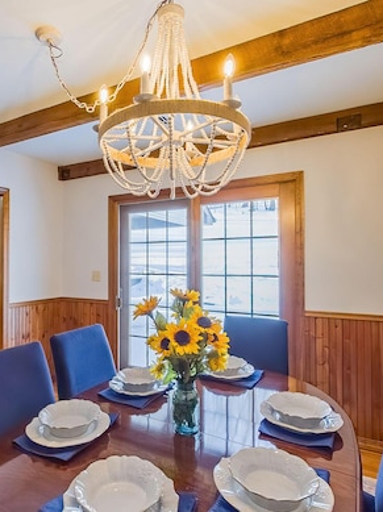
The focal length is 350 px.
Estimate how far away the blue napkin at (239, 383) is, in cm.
169.2
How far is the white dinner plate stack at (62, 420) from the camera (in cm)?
121.1
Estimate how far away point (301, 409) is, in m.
1.289
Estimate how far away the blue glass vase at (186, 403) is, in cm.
120.0
